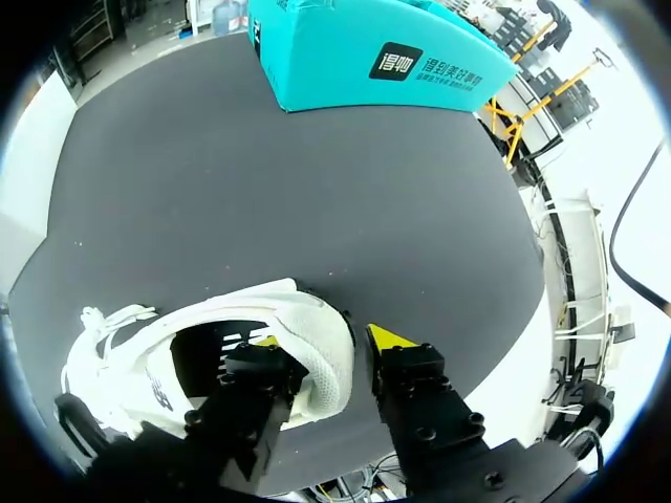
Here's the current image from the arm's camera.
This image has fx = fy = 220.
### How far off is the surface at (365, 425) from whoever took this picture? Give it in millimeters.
168 millimeters

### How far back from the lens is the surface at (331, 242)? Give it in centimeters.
20.1 centimeters

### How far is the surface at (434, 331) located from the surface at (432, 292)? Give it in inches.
1.7 inches

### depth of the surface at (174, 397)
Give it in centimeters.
8.0 centimeters

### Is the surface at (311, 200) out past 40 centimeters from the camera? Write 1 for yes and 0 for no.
0

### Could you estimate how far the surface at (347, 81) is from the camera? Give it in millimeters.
197 millimeters

